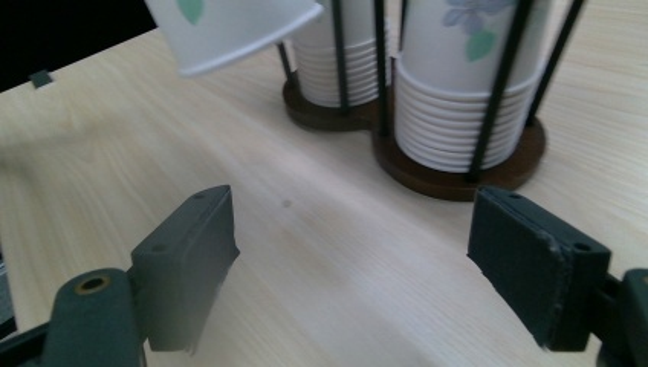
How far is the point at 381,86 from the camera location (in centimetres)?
19.5

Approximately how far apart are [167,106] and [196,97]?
28 mm

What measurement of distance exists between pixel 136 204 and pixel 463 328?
213mm

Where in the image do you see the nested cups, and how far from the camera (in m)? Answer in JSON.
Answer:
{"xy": [450, 115], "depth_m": 0.165}

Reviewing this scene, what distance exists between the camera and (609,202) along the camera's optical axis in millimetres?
177

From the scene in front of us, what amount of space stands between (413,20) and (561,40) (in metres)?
0.084

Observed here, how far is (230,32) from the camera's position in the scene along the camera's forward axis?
12.3 cm

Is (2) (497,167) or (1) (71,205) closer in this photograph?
(2) (497,167)

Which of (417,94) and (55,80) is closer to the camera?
(417,94)

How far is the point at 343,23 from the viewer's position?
20.7 cm

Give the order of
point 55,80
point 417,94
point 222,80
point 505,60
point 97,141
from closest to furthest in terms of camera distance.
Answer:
1. point 505,60
2. point 417,94
3. point 97,141
4. point 222,80
5. point 55,80

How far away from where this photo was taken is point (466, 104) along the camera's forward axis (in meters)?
0.158

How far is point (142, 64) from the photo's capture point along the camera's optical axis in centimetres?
38.6

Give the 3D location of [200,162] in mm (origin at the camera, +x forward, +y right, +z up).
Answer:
(248, -92, 15)

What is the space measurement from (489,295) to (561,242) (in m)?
0.101

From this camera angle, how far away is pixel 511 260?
7.8 centimetres

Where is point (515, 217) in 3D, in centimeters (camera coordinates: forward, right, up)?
(7.6, 4.4, -0.8)

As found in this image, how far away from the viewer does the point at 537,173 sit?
197 millimetres
